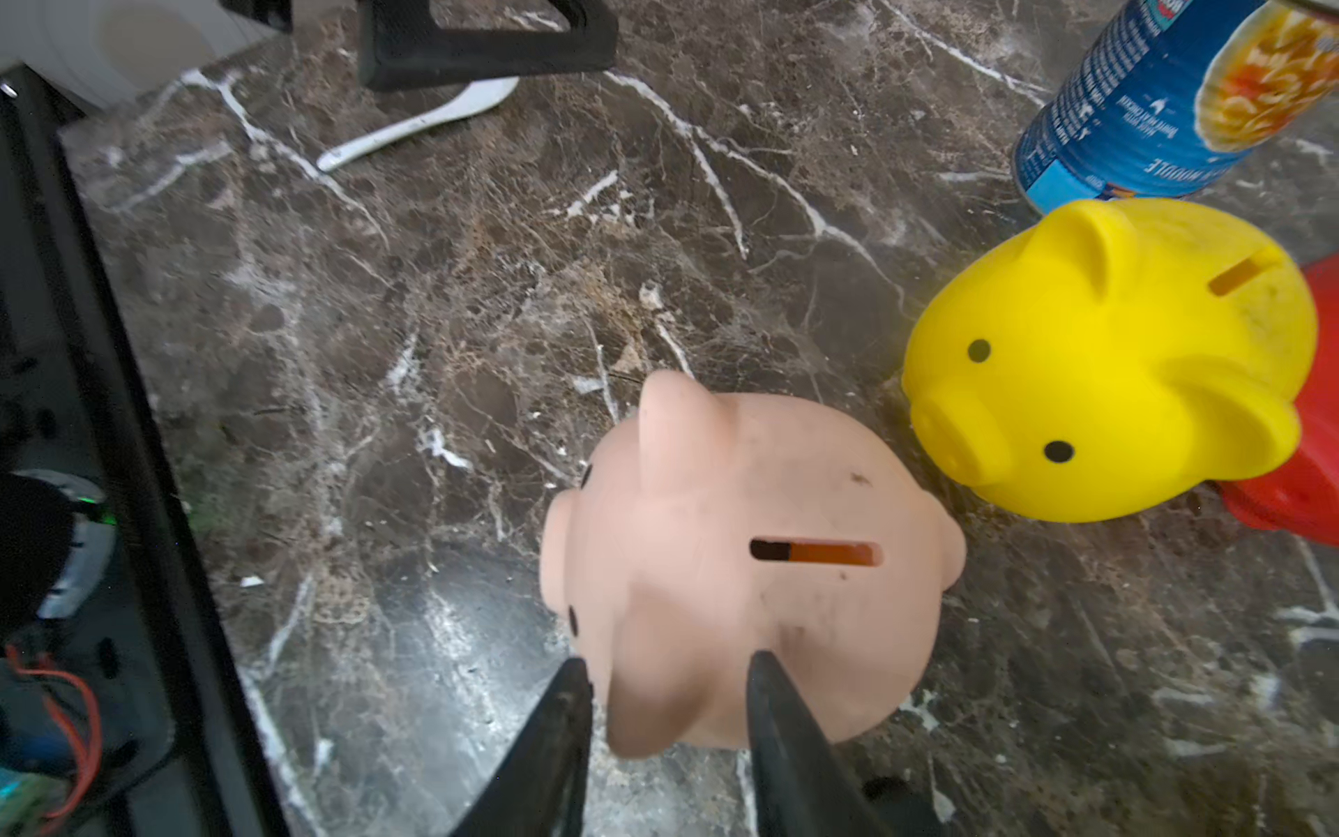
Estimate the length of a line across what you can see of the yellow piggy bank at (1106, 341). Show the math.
Physical size ≈ 9.0 cm
Opposite edges: (1065, 205), (1155, 504)
Apparent size = √((1155 - 1065)² + (504 - 205)²) = 312 px
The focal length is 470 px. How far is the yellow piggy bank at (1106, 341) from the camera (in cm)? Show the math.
Depth = focal length · physical size / apparent size = 470 · 9.0 / 312 = 13.6 cm
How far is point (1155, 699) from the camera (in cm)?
18.9
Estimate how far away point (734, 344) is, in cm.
23.8
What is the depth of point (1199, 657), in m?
0.194
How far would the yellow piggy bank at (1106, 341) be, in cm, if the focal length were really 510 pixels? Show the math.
Depth = focal length · physical size / apparent size = 510 · 9.0 / 312 = 14.7 cm
